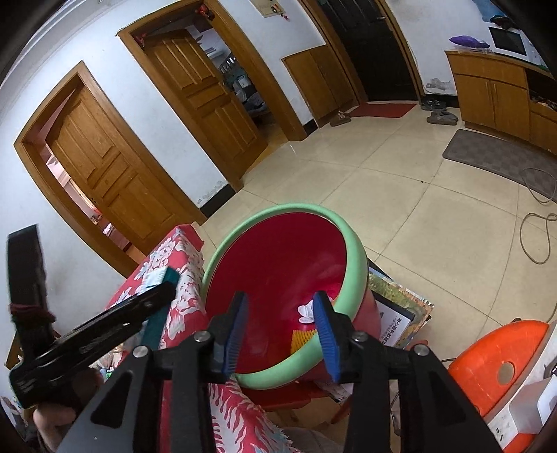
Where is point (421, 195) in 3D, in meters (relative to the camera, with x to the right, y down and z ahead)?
(0.672, -0.223, 0.836)

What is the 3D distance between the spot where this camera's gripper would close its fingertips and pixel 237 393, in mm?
98

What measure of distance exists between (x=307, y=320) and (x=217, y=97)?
234.4 centimetres

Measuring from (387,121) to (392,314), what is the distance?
182.5cm

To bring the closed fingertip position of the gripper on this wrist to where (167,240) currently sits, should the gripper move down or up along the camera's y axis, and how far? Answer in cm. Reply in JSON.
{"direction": "up", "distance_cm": 4.1}

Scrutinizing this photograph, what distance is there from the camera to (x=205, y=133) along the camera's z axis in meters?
1.620

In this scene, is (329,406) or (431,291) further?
(431,291)

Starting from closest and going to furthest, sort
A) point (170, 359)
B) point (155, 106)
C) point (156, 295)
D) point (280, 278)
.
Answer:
point (170, 359) < point (156, 295) < point (280, 278) < point (155, 106)

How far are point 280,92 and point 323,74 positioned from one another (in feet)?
2.021

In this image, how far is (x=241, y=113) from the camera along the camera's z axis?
214.6 cm

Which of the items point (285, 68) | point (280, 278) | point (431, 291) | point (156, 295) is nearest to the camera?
point (156, 295)

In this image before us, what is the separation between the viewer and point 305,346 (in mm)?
155

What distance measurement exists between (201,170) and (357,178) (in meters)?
1.261

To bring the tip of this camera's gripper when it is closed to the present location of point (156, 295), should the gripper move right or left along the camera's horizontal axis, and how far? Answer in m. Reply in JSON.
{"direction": "left", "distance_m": 0.101}

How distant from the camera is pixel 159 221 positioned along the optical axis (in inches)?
74.85

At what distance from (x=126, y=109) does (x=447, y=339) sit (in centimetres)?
227.9

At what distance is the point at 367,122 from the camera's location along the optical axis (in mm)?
1654

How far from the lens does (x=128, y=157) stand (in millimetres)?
1452

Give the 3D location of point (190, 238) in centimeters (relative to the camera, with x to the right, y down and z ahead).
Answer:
(-20.8, -1.0, 47.3)

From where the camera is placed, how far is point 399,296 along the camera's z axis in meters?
0.372

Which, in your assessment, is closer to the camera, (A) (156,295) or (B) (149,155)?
(A) (156,295)

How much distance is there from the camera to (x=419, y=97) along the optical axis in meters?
1.414

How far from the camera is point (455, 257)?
1.893 ft

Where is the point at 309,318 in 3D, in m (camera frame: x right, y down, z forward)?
(0.063, 0.159, 0.426)

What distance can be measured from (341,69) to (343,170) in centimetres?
167.6

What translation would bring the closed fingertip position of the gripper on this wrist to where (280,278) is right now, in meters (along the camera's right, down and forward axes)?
(0.001, 0.030, 0.267)
